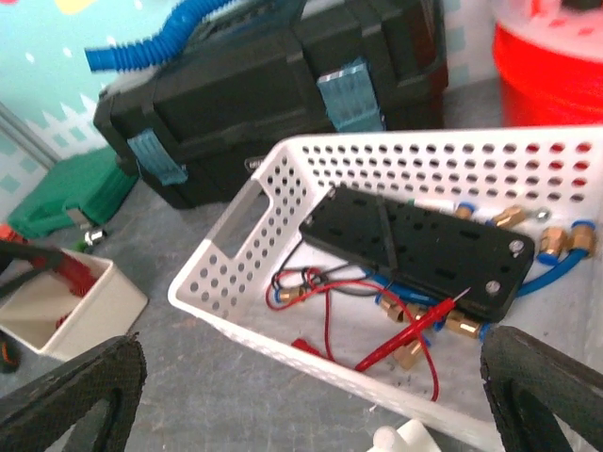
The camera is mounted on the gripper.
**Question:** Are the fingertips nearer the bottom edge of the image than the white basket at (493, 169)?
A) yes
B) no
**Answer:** A) yes

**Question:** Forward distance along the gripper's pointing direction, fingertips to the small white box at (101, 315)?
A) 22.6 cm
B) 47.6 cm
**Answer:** A) 22.6 cm

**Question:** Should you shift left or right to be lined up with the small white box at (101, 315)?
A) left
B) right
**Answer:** A) left

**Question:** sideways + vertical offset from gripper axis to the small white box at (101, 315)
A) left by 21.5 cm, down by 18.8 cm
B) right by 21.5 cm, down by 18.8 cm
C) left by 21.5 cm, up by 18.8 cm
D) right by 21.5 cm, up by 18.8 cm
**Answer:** A) left by 21.5 cm, down by 18.8 cm

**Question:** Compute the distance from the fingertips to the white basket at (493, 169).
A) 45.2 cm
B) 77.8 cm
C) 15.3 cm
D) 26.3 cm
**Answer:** D) 26.3 cm

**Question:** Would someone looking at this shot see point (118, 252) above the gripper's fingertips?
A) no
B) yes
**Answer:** B) yes

